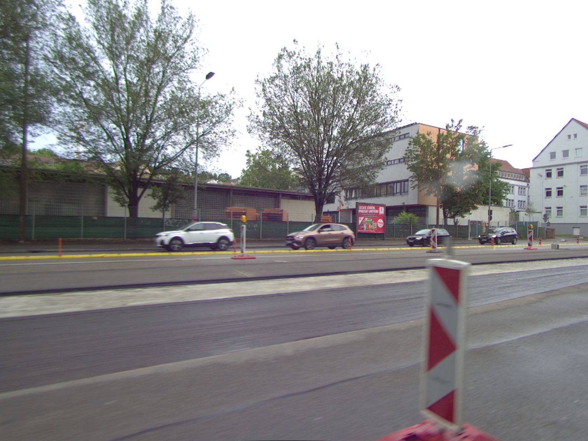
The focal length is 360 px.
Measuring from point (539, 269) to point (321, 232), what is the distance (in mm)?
11272

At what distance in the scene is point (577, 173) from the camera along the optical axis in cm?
7039

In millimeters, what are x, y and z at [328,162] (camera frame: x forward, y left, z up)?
(32107, -3038, 4921)

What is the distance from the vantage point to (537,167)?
76336mm

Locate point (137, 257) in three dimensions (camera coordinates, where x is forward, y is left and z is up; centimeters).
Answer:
(1342, 584, -132)

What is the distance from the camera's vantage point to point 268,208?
3604 centimetres

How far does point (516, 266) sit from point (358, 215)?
20.9 metres

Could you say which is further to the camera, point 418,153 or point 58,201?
point 418,153

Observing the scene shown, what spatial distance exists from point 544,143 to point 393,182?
46.4 metres

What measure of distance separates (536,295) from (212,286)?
714 centimetres

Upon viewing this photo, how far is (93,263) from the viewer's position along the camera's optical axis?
10844 millimetres

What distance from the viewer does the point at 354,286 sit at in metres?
8.72

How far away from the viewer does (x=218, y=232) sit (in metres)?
20.7

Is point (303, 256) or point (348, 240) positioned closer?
point (303, 256)

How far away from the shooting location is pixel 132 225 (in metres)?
24.3

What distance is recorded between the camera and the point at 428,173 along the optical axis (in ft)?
138

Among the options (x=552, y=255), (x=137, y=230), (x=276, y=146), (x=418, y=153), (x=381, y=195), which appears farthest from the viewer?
(x=381, y=195)

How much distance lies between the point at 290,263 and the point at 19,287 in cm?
713

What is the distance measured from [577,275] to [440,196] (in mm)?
31779

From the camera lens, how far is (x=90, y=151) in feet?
60.1

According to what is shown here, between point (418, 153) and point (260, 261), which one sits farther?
point (418, 153)

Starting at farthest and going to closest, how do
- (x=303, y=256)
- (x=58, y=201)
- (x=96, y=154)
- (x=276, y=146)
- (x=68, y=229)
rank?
(x=58, y=201) → (x=276, y=146) → (x=68, y=229) → (x=96, y=154) → (x=303, y=256)

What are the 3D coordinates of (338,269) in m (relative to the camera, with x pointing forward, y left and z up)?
(11.07, -1.37, -1.45)
